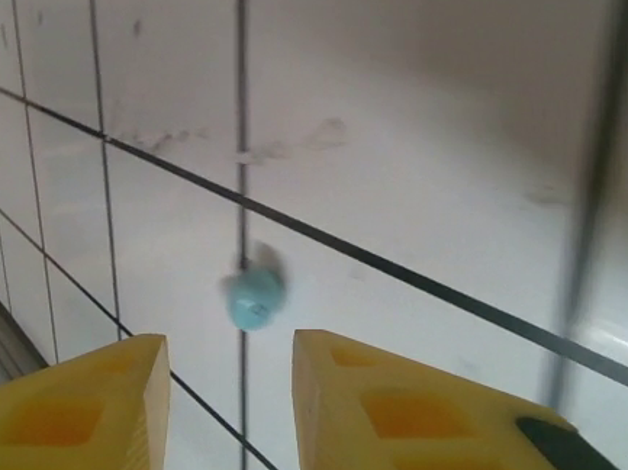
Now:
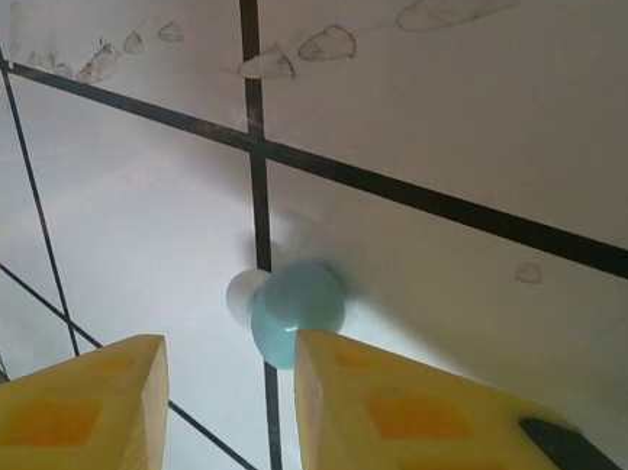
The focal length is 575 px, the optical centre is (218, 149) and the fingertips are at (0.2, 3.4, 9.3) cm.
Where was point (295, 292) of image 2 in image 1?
[253, 283]
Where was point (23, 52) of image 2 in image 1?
[118, 131]
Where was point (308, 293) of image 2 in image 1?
[263, 288]
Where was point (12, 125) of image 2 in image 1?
[102, 177]
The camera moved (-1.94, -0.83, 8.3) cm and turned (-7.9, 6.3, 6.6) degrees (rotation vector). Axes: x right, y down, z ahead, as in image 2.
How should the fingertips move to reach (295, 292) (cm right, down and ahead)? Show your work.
Same point in image 1: (253, 283)
Lens distortion: small
Corrected for the turn = (253, 283) rotated by (7.9, -6.3, -6.6) degrees = (200, 200)
Shift in x = 200 - 295 = -95 px
Pixels from centre = 200 - 218 = -18 px
Depth = (focal length × move right - pixels from centre × move ahead) / shift = (575 × (-1.94) - (-18) × 8.3) / (-95) = (-1115.5 - (-149.4)) / (-95) = -966.1 / (-95) = 10.2 cm
Right of the camera = (x - centre x) × depth / focal length = (295 - 218) × 10.2 / 575 = 1.4 cm
Down from the camera = (y - centre y) × depth / focal length = (292 - 149) × 10.2 / 575 = 2.5 cm
Offset = (right, down, depth) - fingertips = (1.4, 2.5, 10.2) - (0.2, 3.4, 9.3) = (1.2, -0.9, 0.9) cm
Between the fingers? maybe
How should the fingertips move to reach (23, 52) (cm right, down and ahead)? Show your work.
Same point in image 1: (118, 131)
Lens distortion: small
Corrected for the turn = (118, 131) rotated by (7.9, -6.3, -6.6) degrees = (43, 65)
Shift in x = 43 - 23 = 20 px
Pixels from centre = 43 - 218 = -175 px
Depth = (focal length × move right - pixels from centre × move ahead) / shift = (575 × (-1.94) - (-175) × 8.3) / 20 = (-1115.5 - (-1452.5)) / 20 = 337 / 20 = 16.9 cm
Right of the camera = (x - centre x) × depth / focal length = (23 - 218) × 16.9 / 575 = -5.7 cm
Down from the camera = (y - centre y) × depth / focal length = (52 - 149) × 16.9 / 575 = -2.9 cm
Offset = (right, down, depth) - fingertips = (-5.7, -2.9, 16.9) - (0.2, 3.4, 9.3) = (-5.9, -6.3, 7.6) cm
Between the fingers? no
